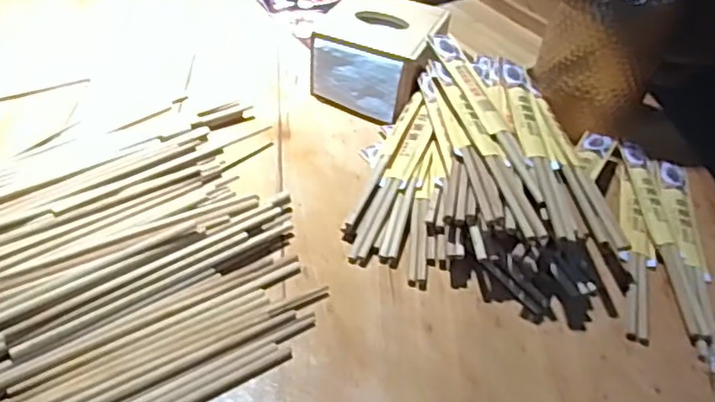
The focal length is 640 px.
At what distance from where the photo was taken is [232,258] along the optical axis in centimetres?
53.0

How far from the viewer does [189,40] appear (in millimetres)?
828

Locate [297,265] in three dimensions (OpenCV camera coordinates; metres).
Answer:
(-0.053, 0.054, 0.551)

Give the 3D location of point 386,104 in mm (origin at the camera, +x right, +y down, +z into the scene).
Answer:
(29, -106, 694)

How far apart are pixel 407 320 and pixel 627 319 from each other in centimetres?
17.6

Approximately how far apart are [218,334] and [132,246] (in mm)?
102

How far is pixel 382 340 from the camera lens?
1.659 feet

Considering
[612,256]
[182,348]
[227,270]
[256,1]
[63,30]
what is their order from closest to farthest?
[182,348]
[227,270]
[612,256]
[63,30]
[256,1]

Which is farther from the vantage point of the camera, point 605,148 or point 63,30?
point 63,30

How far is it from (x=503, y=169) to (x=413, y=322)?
148 millimetres

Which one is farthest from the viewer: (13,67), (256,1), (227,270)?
(256,1)

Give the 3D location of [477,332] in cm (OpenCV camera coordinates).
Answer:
(9.1, 10.1, 52.2)

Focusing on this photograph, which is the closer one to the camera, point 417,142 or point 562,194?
point 562,194

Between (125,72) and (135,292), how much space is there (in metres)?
0.367

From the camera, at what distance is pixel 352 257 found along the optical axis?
562 millimetres

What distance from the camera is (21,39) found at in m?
0.782

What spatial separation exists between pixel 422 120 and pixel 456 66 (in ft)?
0.217

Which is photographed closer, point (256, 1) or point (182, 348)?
point (182, 348)

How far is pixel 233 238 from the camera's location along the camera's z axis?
1.749 ft

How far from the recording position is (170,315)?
48.8cm

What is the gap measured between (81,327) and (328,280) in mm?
200

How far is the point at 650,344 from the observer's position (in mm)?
530

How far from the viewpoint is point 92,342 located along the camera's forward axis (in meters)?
0.459
